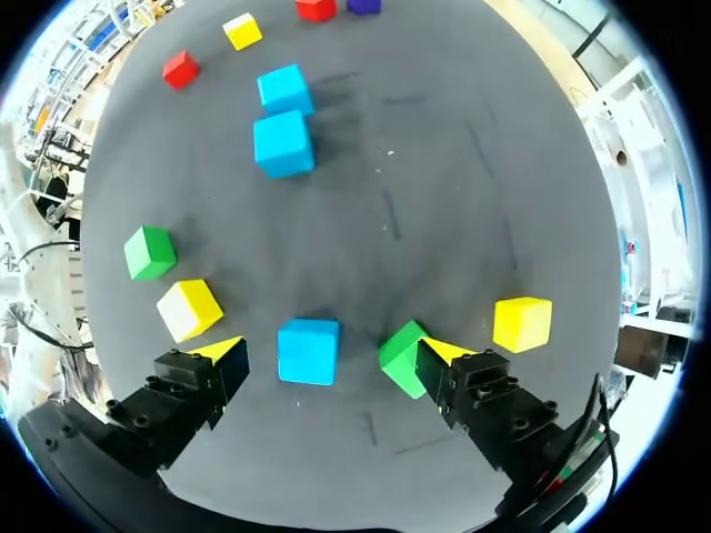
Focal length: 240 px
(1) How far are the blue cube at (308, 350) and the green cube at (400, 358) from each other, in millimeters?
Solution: Approximately 48 millimeters.
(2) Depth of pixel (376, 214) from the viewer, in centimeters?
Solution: Approximately 14.3 centimeters.
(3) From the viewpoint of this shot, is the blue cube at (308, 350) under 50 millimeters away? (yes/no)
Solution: No.
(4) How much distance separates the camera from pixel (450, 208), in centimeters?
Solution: Approximately 14.0 centimeters.
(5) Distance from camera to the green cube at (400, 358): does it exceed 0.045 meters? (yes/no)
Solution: Yes.
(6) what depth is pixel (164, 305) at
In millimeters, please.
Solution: Approximately 119 millimeters.
